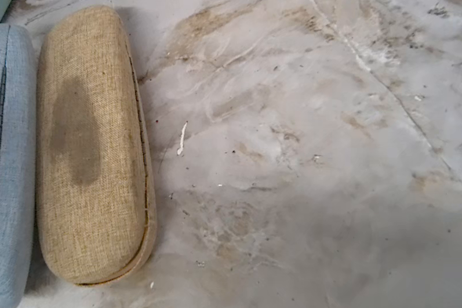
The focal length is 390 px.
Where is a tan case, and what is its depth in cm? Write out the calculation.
Position in the image: (90, 151)
Opposite edges: (80, 10), (101, 283)
Apparent size = √((101 − 80)² + (283 − 10)²) = 274 px
Actual size ≈ 15.4 cm
Depth = focal length × actual size ÷ apparent size = 390 × 15.4 ÷ 274 = 21.9 cm
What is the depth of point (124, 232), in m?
0.19
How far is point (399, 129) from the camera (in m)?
0.18
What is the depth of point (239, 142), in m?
0.21
